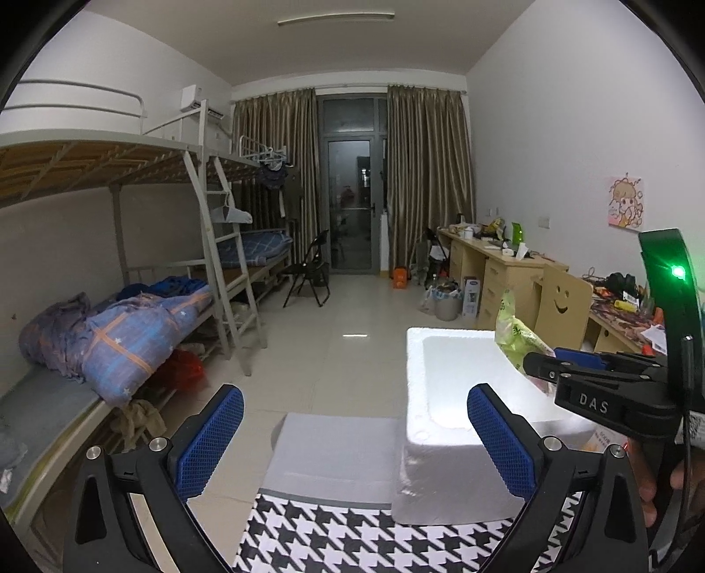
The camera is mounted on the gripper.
extra depth of the spot at (173,299) over the counter at (335,445) (metres):
1.0
the black-and-white houndstooth cloth at (353,538) camera distance (metres):
0.2
estimated depth of the spot at (428,280) (metres):
3.1
the spot at (308,194) distance to camera (metres):
3.3
the spot at (456,155) distance from lens (metres):
3.1
the spot at (410,138) camera depth (metres):
3.0
measured distance the spot at (456,155) to the black-and-white houndstooth cloth at (353,538) (metres):
3.9
